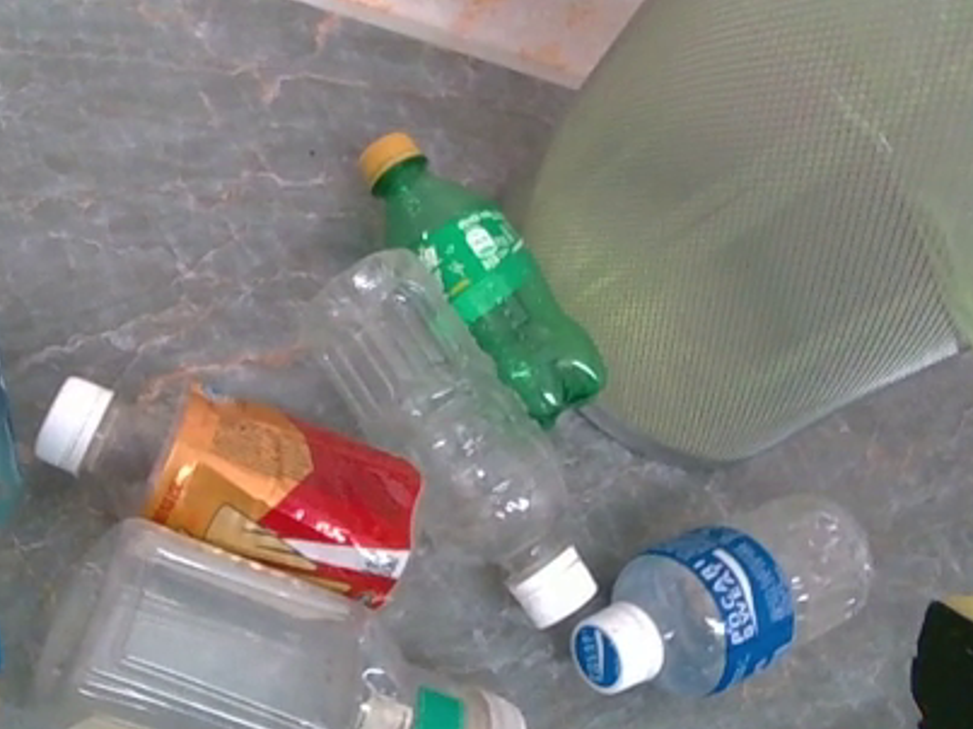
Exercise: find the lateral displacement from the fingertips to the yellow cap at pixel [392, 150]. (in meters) 0.027 meters left
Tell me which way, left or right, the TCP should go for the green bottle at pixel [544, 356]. right
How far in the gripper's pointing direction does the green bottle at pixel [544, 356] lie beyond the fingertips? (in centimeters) 30.1 centimeters
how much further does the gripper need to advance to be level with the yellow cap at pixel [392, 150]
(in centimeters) 38.0 centimeters
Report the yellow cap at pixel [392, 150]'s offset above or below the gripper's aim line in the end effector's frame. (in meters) 0.065 meters down
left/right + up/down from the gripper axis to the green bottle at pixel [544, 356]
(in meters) 0.044 meters right / 0.135 meters down
